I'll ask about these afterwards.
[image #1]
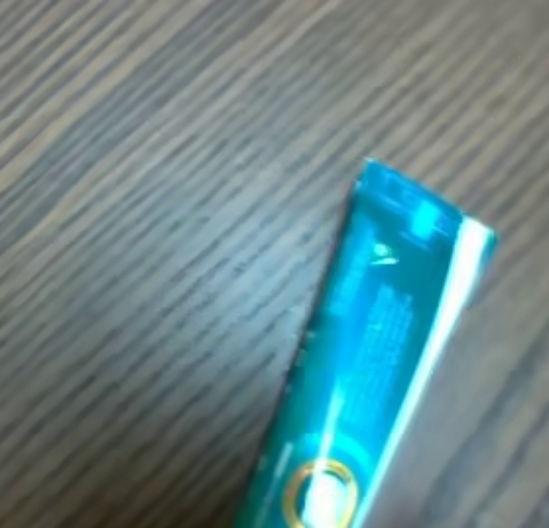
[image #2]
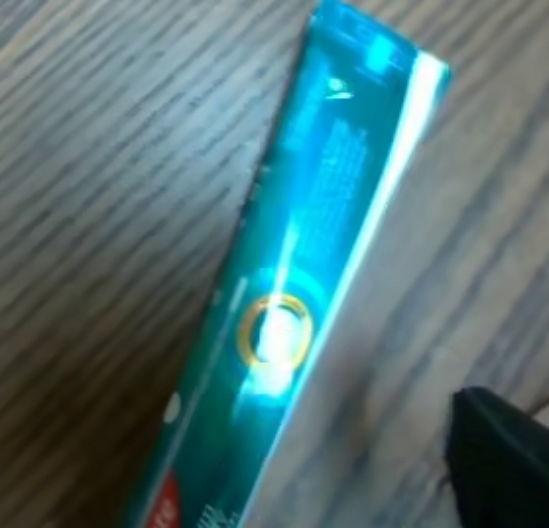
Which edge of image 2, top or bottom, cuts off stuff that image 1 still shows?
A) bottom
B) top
B)
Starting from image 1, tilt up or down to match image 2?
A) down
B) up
A)
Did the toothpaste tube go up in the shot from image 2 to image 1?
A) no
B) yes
A)
